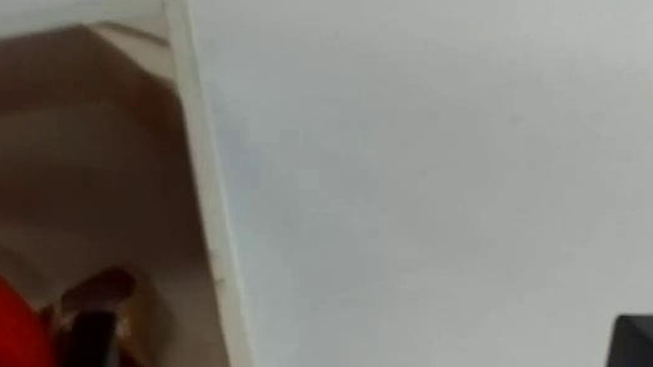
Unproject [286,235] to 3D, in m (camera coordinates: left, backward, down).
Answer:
(0.010, -0.215, 0.012)

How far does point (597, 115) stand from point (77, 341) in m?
0.142

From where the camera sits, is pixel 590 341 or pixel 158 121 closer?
pixel 158 121

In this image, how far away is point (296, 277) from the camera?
8.42 inches

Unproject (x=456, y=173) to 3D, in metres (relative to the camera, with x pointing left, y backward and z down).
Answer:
(-0.030, -0.222, -0.002)

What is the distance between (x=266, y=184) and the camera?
0.707 feet

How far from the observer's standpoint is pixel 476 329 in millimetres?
219

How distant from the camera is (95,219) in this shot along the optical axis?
0.678ft

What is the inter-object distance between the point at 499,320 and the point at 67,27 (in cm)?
12.1

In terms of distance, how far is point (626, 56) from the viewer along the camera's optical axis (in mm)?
231

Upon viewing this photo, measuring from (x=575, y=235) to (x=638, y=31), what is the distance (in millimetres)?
51

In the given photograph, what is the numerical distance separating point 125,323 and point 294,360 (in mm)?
42

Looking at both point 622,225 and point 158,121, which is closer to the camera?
point 158,121

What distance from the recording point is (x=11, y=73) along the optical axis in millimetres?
178

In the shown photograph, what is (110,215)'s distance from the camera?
0.207m

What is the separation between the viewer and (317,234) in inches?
8.49

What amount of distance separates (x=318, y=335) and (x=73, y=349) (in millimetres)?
87

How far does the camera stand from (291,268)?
0.702 feet

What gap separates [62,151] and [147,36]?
0.061 m

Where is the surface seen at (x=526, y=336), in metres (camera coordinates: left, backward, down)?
(-0.046, -0.220, 0.036)
